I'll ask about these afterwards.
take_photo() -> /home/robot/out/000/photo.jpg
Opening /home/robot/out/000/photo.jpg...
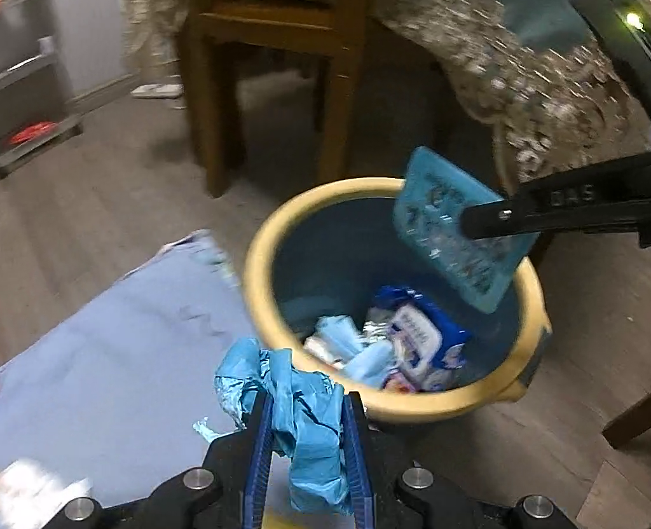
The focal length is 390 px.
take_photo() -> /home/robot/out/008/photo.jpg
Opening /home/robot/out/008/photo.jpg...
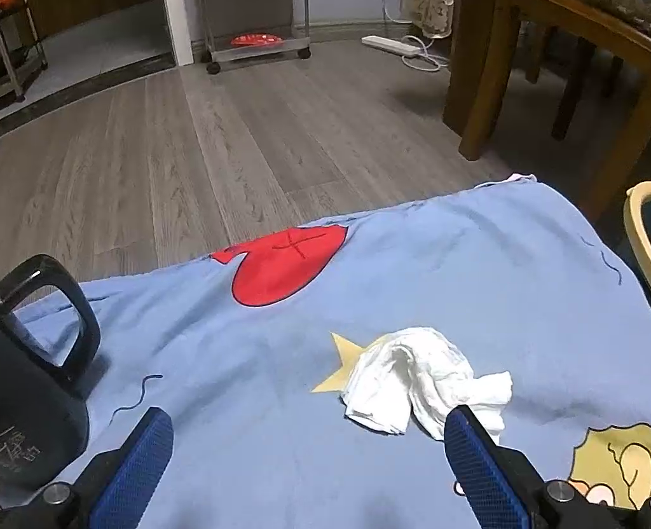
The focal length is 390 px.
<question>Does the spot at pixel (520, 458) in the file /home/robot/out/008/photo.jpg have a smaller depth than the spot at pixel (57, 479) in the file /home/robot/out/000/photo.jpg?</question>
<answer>Yes.</answer>
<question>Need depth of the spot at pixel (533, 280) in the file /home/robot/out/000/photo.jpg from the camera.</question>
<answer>32.5 centimetres.</answer>
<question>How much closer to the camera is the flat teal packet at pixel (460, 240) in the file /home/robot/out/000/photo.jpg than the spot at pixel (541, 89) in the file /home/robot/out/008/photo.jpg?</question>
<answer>94.2 centimetres.</answer>
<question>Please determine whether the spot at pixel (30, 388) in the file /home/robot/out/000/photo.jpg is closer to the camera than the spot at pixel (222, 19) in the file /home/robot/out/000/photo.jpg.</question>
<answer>Yes.</answer>
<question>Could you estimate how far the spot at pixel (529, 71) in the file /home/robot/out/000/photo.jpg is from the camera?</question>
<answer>30.5 centimetres.</answer>
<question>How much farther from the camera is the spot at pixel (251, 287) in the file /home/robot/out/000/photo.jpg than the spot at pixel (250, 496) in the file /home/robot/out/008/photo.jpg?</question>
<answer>14.3 centimetres.</answer>
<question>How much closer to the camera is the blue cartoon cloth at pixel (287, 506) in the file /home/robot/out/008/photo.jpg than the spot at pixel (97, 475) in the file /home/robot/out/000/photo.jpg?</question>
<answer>5.4 centimetres.</answer>
